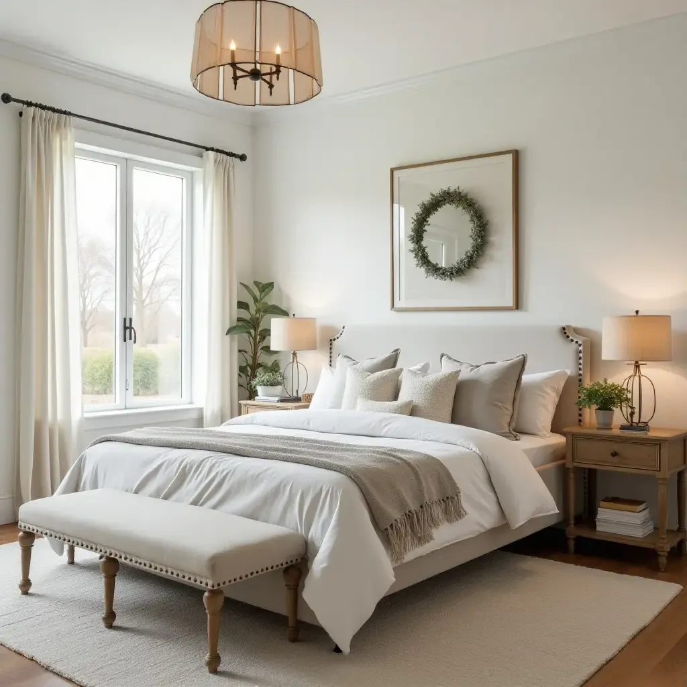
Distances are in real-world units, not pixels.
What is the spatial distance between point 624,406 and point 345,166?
8.93ft

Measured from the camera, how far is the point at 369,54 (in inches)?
195

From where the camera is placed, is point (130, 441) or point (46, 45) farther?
point (46, 45)

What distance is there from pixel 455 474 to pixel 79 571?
1922mm

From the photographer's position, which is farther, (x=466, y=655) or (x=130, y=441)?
(x=130, y=441)

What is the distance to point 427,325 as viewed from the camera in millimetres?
5340

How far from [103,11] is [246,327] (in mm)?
2562

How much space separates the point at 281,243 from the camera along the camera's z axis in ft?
20.8

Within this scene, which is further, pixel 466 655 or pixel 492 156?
pixel 492 156

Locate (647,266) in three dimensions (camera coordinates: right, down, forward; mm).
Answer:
(1746, -445, 4453)

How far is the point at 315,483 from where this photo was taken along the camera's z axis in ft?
10.0

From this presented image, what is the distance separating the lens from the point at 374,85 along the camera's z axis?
5570 mm

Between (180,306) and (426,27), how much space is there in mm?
2842

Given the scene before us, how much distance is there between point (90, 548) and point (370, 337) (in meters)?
2.95

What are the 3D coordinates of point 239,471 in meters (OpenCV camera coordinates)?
(-0.44, 0.55, 3.32)

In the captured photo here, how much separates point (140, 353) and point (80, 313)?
2.12ft

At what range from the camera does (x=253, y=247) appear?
6.54 meters

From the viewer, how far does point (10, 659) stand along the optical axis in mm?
2830

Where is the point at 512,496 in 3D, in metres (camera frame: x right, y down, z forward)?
(0.81, 0.73, 3.70)

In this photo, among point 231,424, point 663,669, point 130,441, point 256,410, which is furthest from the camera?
point 256,410

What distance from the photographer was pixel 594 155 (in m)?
4.67

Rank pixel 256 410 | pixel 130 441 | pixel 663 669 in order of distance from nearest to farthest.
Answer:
1. pixel 663 669
2. pixel 130 441
3. pixel 256 410

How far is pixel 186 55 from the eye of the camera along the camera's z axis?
198 inches
